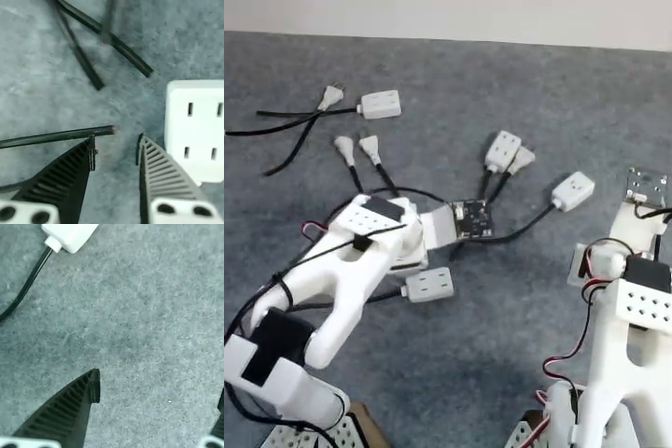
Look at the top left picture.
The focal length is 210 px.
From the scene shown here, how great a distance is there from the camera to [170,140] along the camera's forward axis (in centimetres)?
10.9

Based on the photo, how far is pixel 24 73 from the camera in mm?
129

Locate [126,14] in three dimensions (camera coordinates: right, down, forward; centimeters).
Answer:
(0.7, -4.9, 10.7)

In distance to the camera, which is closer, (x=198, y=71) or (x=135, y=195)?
(x=198, y=71)

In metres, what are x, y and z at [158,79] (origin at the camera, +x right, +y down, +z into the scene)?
(0.025, -0.017, 0.113)

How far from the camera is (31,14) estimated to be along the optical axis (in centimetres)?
11.8

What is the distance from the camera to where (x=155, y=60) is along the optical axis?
0.11 meters

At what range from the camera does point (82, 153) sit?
114 mm

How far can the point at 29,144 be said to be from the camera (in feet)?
0.47

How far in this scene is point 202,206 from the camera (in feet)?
0.24

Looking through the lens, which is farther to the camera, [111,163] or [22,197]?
[111,163]

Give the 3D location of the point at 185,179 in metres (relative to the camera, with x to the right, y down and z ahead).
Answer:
(0.031, 0.028, 0.090)

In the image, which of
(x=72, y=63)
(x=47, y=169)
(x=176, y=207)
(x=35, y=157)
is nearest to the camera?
(x=176, y=207)

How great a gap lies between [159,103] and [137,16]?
0.05 metres

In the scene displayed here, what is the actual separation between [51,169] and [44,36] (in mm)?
74

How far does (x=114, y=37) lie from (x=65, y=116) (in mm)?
55

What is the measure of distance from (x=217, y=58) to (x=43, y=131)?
0.11 meters

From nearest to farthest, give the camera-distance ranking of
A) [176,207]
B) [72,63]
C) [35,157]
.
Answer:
[176,207]
[72,63]
[35,157]

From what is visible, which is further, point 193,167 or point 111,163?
point 111,163

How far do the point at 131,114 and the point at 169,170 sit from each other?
3.9cm

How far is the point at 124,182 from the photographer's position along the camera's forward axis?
0.14m

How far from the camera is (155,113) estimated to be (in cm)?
11.9

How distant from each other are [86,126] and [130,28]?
61 mm
